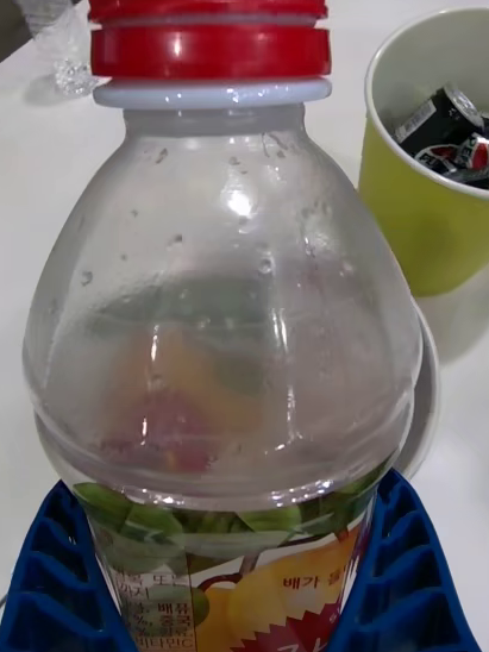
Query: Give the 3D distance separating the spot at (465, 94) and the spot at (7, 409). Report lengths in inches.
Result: It comes to 22.3 inches.
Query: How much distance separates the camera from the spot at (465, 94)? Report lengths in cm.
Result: About 45.1 centimeters from the camera.
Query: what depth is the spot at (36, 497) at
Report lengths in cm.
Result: The spot at (36, 497) sits about 45.8 centimeters away.
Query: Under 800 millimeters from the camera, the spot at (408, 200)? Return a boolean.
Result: True
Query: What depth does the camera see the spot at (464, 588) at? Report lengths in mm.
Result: It's roughly 446 millimeters from the lens.
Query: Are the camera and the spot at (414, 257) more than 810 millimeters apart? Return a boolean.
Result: False
